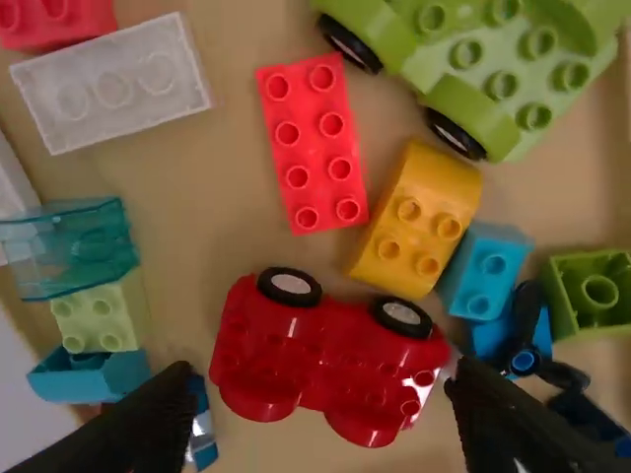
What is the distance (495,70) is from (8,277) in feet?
0.71

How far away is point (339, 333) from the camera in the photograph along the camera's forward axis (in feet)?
0.50

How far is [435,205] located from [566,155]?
6.2 cm

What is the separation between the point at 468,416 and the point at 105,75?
0.512 feet

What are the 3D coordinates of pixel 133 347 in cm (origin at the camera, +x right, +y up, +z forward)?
(-8.3, -4.7, 16.7)

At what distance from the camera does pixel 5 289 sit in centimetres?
17.3

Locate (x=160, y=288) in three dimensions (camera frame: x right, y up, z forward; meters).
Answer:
(-0.076, -0.022, 0.178)

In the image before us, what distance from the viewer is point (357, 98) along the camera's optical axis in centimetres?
14.8

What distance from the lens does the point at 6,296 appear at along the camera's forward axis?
0.17m

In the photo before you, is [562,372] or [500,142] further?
[562,372]

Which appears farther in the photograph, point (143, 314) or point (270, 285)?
point (143, 314)

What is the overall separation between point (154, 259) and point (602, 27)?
185mm

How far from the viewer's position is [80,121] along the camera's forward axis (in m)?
0.14

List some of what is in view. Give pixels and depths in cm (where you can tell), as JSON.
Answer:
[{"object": "clear brick", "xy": [69, 247]}, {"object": "square brick", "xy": [100, 310], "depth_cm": 16.0}, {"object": "long brick", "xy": [314, 148], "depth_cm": 14.4}, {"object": "curved brick", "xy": [414, 218], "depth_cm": 14.2}, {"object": "wide brick", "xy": [113, 83], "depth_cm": 13.7}]

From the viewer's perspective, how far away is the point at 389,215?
0.471 ft

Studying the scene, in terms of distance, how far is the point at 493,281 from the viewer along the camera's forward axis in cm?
14.3

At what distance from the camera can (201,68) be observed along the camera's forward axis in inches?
5.42

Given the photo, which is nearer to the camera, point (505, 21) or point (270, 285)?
point (505, 21)
